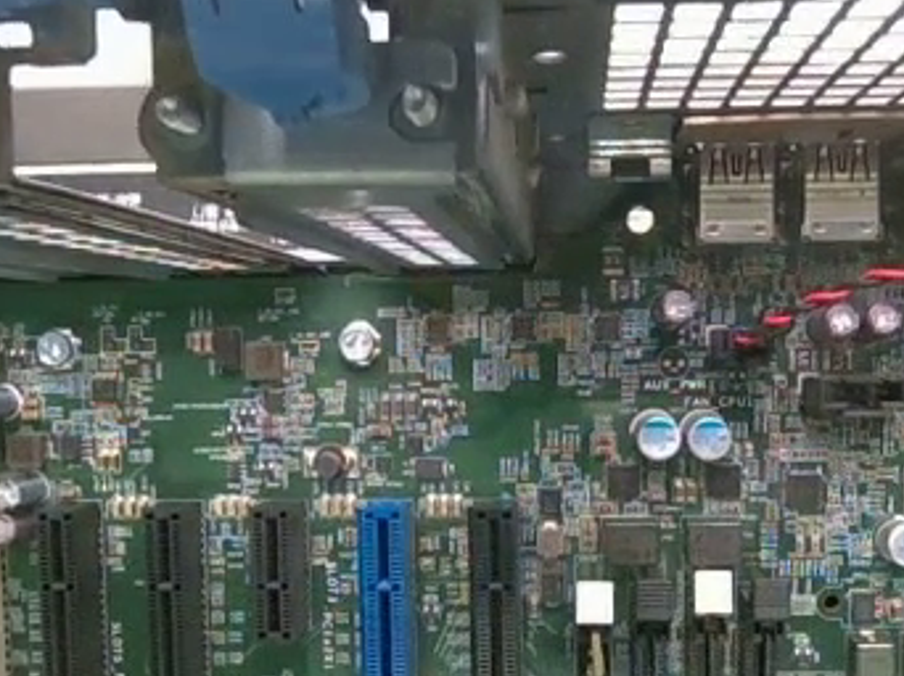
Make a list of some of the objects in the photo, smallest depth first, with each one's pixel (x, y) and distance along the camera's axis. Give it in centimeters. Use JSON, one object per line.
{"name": "cylindrical capacitor", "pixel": [707, 437], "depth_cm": 18.8}
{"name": "cylindrical capacitor", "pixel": [656, 434], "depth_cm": 18.8}
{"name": "black expansion slot", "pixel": [278, 532], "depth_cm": 19.2}

